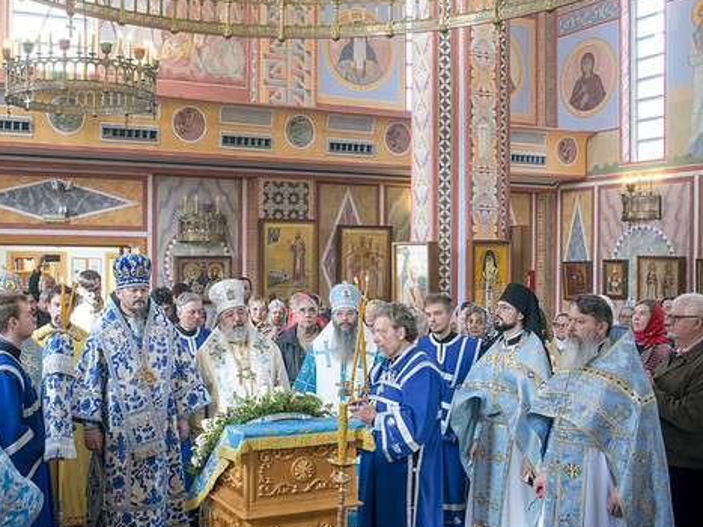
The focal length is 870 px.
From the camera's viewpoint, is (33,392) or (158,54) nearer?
(33,392)

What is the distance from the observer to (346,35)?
5339mm

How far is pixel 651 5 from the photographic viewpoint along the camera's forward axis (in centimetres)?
1633

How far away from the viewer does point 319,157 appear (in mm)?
13852

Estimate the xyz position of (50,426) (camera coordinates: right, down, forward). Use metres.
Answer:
(-1.63, 0.88, 4.65)

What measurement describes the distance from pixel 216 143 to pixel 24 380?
30.3 feet

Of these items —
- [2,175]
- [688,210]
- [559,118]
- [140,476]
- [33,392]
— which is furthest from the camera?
[559,118]

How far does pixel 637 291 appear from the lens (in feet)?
53.5

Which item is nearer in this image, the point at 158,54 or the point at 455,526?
the point at 455,526

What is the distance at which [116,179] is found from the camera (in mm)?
13626

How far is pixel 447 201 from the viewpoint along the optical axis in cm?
974

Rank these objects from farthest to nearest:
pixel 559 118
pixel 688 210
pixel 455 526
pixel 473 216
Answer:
pixel 559 118 → pixel 688 210 → pixel 473 216 → pixel 455 526

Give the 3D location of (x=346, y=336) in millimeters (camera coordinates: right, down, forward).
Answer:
(-33, 468, 5637)

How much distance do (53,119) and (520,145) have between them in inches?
336

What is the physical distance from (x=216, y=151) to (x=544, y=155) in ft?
22.4

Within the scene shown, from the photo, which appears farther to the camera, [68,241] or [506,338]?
[68,241]

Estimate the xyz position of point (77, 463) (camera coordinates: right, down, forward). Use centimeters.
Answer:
(-202, 147, 636)

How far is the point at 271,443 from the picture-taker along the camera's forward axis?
12.4ft

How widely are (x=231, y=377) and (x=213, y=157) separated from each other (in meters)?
7.56

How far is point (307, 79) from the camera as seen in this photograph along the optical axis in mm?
15467

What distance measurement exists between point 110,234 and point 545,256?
909 cm

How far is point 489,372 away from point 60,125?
28.3 feet

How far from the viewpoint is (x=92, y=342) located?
501cm
